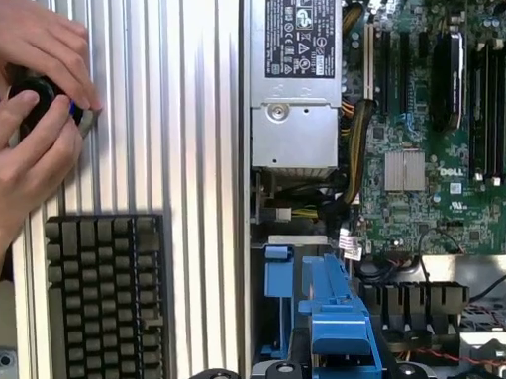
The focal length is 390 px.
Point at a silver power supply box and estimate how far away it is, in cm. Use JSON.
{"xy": [295, 14], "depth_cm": 27.9}
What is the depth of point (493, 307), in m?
0.431
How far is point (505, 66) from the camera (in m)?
0.431
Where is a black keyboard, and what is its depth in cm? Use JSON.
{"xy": [106, 266], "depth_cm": 41.8}
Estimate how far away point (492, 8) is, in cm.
42.9
